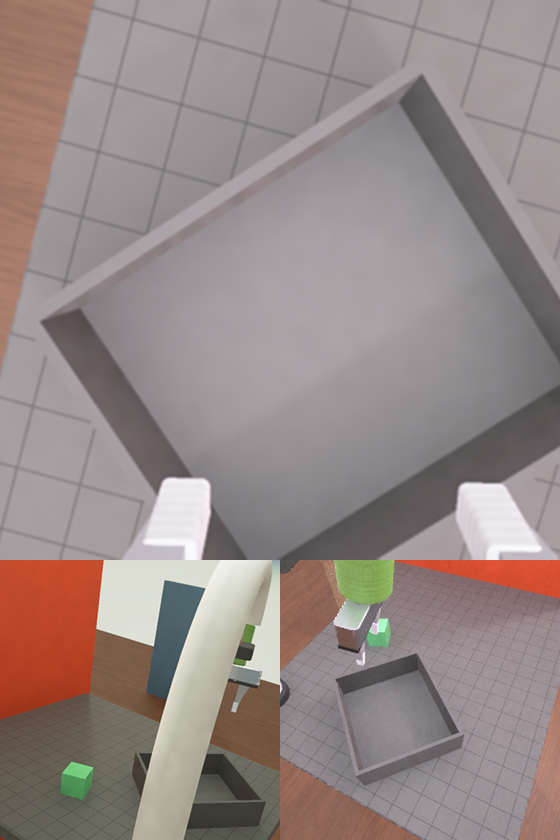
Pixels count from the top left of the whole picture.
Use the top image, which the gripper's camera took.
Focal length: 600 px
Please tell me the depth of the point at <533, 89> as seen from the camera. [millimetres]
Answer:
about 332 mm
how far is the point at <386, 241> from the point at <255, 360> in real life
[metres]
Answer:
about 0.099 m
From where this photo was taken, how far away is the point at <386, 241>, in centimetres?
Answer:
about 33.5 cm
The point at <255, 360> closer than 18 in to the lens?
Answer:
yes
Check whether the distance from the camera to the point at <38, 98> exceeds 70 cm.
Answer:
yes
